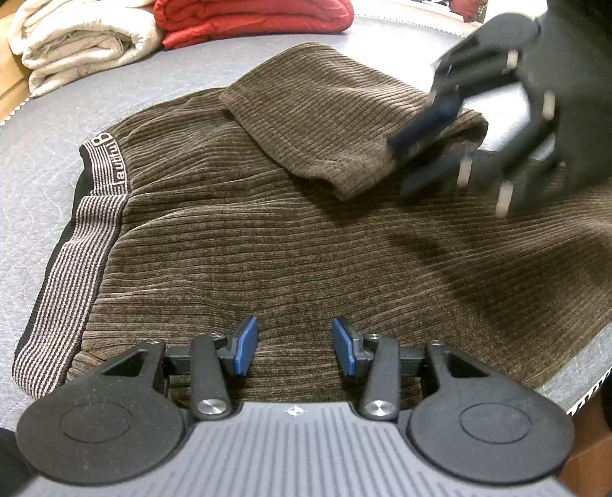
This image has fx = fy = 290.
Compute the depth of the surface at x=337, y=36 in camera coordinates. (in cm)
around 66.4 cm

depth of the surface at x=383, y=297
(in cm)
around 16.1 cm

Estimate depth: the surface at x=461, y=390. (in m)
around 0.061 m

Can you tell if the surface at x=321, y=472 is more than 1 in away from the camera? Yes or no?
yes

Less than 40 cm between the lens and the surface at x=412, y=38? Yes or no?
no

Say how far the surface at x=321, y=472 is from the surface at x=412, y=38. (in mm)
around 1199 mm

